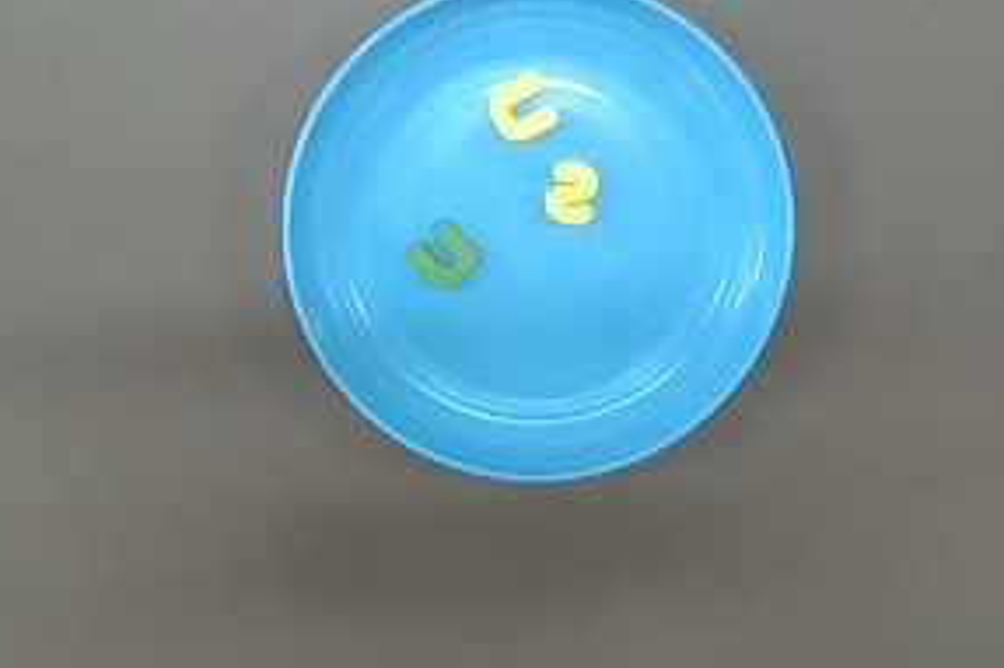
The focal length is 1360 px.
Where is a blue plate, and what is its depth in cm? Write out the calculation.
Location: (536, 197)
Edges: (285, 229), (792, 229)
Size in pixels = 792 - 285 = 507 px
Real size: about 19.5 cm
Distance = focal length * real size / size in pixels = 1360 * 19.5 / 507 = 52.3 cm
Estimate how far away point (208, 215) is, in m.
0.546
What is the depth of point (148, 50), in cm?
53.1
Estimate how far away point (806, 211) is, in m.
0.543
